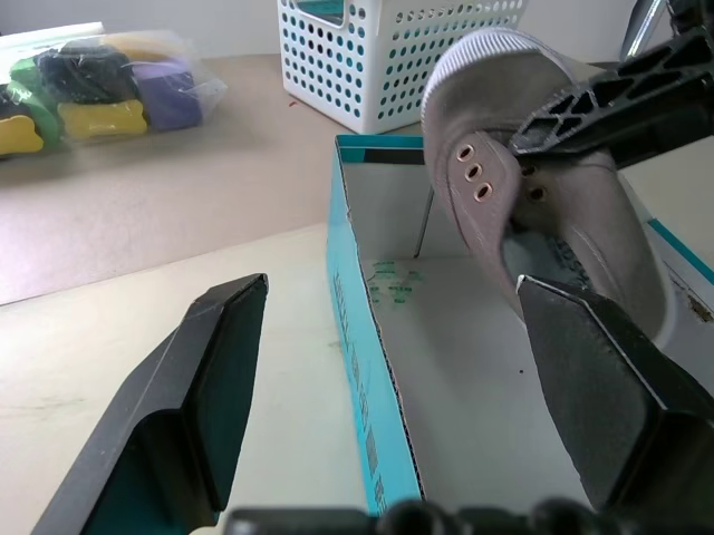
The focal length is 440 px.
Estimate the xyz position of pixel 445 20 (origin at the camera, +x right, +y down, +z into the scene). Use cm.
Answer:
(8.2, -22.9, 39.7)

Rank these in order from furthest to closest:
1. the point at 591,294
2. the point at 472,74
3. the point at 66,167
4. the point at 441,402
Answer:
the point at 66,167, the point at 441,402, the point at 472,74, the point at 591,294

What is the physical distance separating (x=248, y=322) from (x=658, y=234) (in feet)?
0.622

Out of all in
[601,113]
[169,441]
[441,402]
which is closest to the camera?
[169,441]

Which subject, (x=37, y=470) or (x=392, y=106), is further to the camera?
(x=392, y=106)

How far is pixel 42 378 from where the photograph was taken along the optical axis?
219 mm

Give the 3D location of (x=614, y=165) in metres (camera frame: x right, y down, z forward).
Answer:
(0.088, -0.036, 0.148)

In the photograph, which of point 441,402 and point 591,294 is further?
point 441,402

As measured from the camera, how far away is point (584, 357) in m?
0.077

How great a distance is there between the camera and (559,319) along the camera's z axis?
0.086 meters

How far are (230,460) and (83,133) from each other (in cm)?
41.8

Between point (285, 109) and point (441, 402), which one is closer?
point (441, 402)

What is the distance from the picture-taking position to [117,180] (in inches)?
14.14

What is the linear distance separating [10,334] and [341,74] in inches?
13.06

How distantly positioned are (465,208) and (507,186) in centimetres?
2.2

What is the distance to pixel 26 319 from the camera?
0.246 metres

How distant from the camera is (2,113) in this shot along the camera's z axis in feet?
1.124

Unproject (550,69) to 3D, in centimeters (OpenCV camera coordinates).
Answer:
(7.6, -7.8, 16.8)

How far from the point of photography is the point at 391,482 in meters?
0.131

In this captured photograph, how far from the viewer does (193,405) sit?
0.062 meters

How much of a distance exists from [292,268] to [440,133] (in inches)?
5.59

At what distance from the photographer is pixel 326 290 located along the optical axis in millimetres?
273

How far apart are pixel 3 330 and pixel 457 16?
0.430 meters
